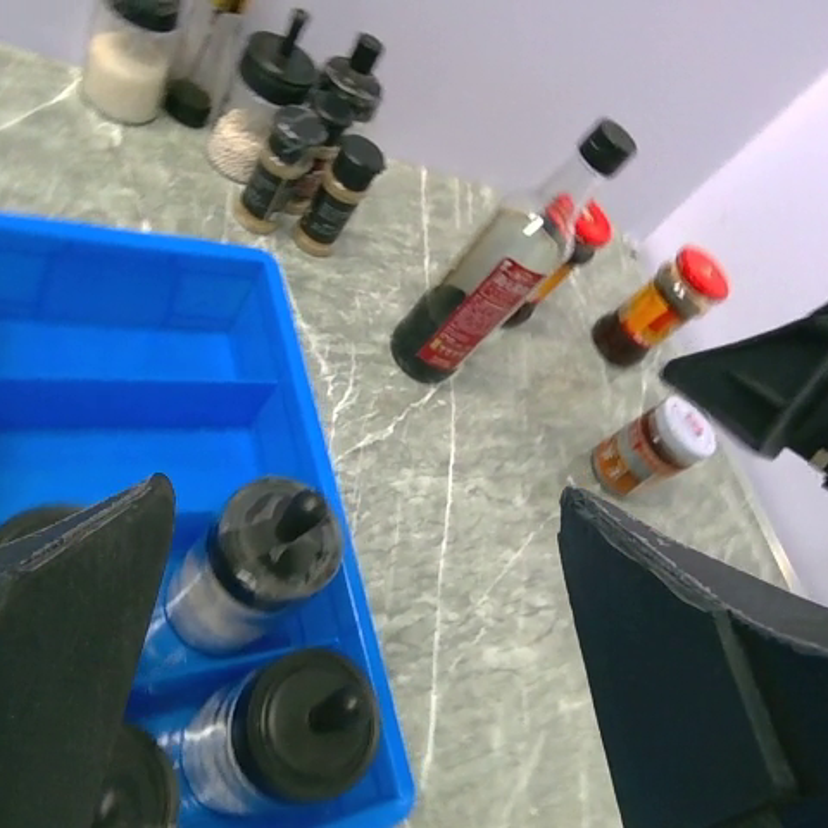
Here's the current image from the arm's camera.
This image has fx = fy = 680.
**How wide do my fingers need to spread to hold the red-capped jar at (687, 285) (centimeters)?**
5.5 centimeters.

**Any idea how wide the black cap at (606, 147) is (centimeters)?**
3.1 centimeters.

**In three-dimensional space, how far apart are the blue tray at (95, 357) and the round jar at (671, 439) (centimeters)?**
45.6 centimeters.

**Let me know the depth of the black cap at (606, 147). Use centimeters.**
41.6 centimeters.

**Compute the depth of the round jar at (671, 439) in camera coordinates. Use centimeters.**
57.3 centimeters.

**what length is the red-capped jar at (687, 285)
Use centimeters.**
14.6 centimeters.

